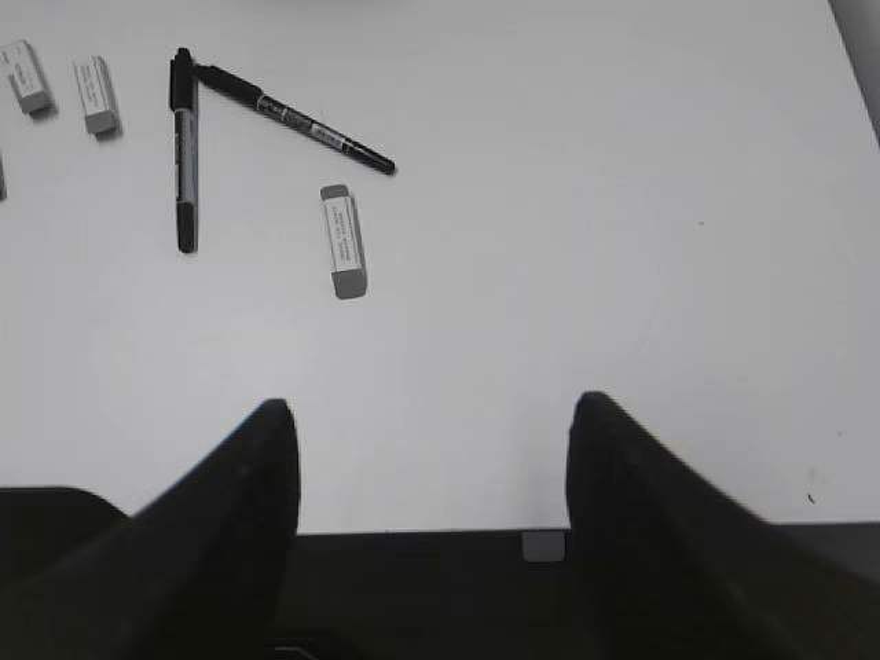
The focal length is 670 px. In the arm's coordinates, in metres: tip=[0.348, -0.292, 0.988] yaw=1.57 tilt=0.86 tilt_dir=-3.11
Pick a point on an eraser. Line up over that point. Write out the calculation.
Eraser: at (22, 72)
Going straight down, the gripper lands at: (447, 551)
Offset right in the image ≈ -0.247 m
Offset up in the image ≈ 0.272 m
Image right, in the arm's axes = (cos(yaw), sin(yaw)) = (cos(1.57), sin(1.57)) = (0.001, 1.000)
Image up, in the arm's axes = (-sin(yaw), cos(yaw)) = (-1.000, 0.001)
Move = offset right × image right + offset up × image up = -0.247 × (0.001, 1.000) + 0.272 × (-1.000, 0.001) = (-0.272, -0.247) m
Target = tip + move = (0.348, -0.292) + (-0.272, -0.247) = (0.076, -0.539) m
Length of the move = √((-0.272)² + (-0.247)²) = 0.367 m
Lined up to begin with (within 0.02 m)? 0.367 ≥ 0.02, so no
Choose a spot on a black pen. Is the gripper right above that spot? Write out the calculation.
Black pen: at (217, 79)
Going straight down, the gripper lands at: (447, 551)
Offset right in the image ≈ -0.131 m
Offset up in the image ≈ 0.268 m
Image right, in the arm's axes = (cos(yaw), sin(yaw)) = (cos(1.57), sin(1.57)) = (0.001, 1.000)
Image up, in the arm's axes = (-sin(yaw), cos(yaw)) = (-1.000, 0.001)
Move = offset right × image right + offset up × image up = -0.131 × (0.001, 1.000) + 0.268 × (-1.000, 0.001) = (-0.268, -0.131) m
Target = tip + move = (0.348, -0.292) + (-0.268, -0.131) = (0.080, -0.423) m
Length of the move = √((-0.268)² + (-0.131)²) = 0.298 m
Lined up (within 0.02 m)? 0.298 ≥ 0.02, so no
